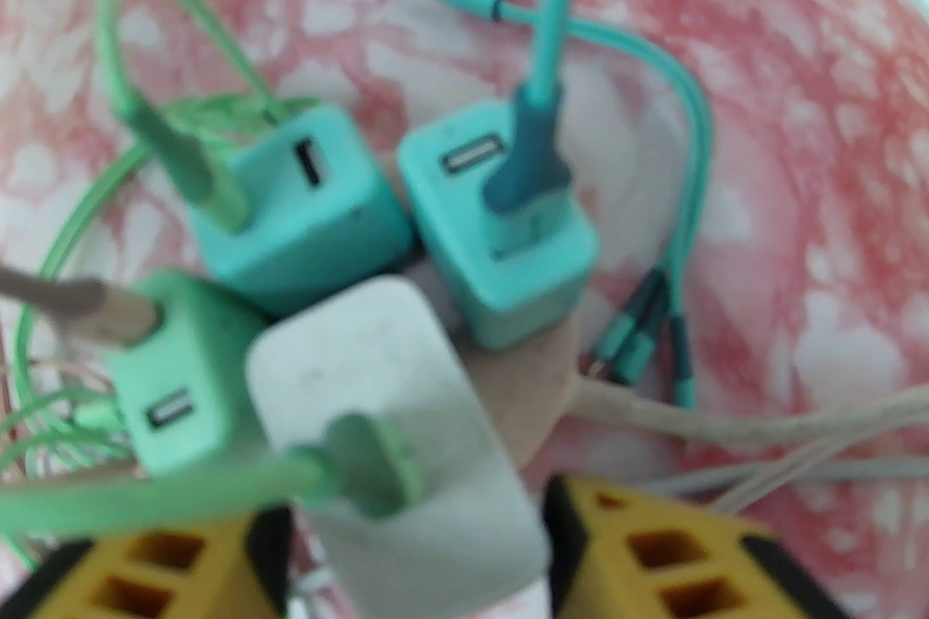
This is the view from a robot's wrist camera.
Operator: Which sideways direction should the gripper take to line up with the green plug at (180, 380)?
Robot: left
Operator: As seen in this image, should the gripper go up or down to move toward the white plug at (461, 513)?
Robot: up
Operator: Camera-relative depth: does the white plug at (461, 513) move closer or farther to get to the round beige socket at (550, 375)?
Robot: farther
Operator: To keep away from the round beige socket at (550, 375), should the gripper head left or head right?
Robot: left
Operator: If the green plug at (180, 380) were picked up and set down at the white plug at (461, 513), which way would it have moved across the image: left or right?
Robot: right
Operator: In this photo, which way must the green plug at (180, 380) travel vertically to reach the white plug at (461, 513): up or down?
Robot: down
